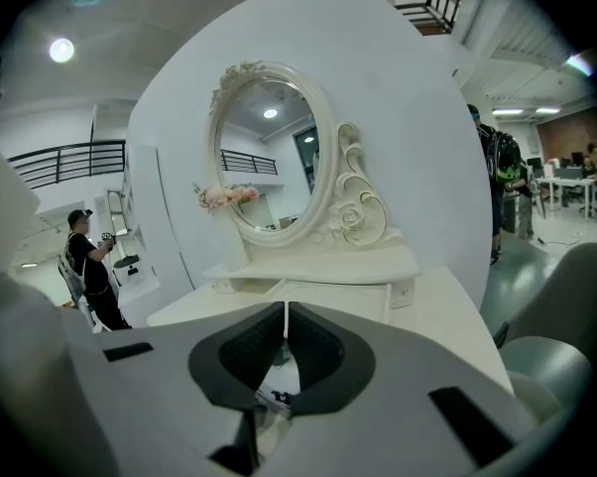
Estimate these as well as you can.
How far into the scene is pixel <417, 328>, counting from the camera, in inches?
Approximately 8.0 inches
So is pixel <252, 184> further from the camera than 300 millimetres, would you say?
Yes
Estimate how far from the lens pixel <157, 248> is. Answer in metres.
Approximately 0.868 metres
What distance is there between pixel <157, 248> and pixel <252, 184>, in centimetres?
Approximately 98.4 centimetres
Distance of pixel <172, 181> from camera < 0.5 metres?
No
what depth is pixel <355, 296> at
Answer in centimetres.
Approximately 24.5 centimetres
